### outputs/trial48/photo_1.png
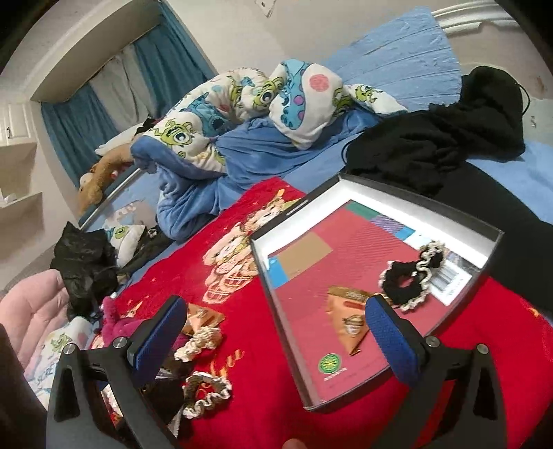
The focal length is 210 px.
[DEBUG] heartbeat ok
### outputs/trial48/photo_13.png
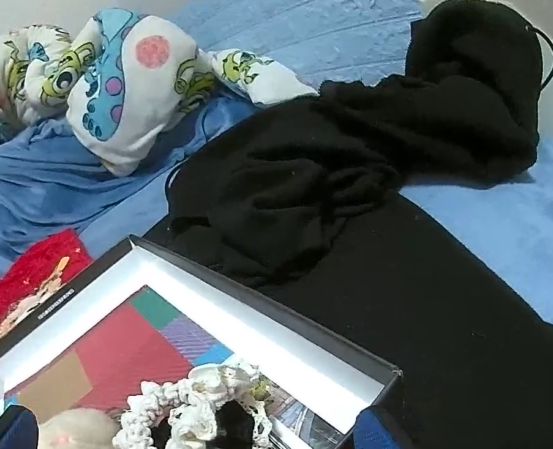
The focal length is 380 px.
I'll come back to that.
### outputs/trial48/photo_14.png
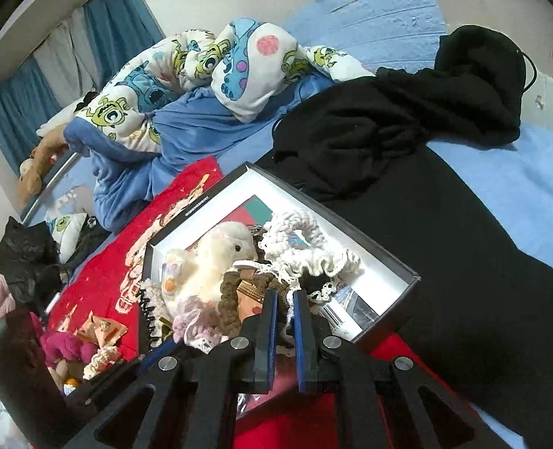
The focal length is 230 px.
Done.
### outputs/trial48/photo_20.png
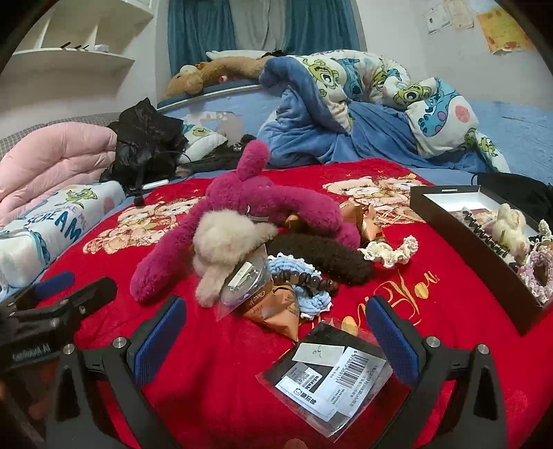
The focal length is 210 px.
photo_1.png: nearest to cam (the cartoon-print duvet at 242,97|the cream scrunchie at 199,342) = the cream scrunchie
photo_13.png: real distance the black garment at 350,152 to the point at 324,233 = 8.5 centimetres
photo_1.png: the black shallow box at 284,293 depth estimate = 26.9 centimetres
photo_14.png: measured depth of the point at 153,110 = 81.5 centimetres
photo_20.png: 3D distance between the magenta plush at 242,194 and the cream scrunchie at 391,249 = 16.5 centimetres
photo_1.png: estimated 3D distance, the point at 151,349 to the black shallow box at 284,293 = 21.4 centimetres
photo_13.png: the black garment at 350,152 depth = 32.4 centimetres
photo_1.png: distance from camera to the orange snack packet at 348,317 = 15.4 centimetres
